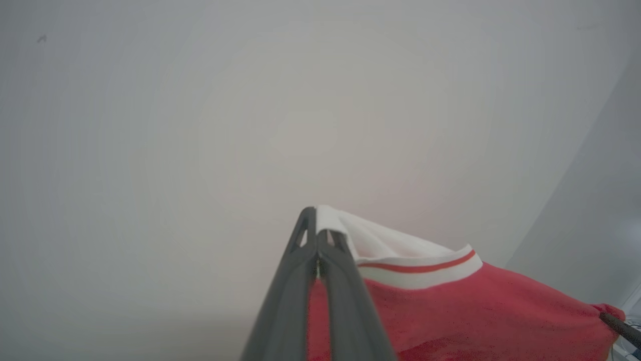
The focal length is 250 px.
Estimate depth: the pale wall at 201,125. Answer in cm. 28.4 centimeters
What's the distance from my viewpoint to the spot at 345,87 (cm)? 29.5 centimeters
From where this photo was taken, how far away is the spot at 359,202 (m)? 0.348 meters
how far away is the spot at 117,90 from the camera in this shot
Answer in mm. 259 millimeters
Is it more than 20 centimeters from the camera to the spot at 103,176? Yes
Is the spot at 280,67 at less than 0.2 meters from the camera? No
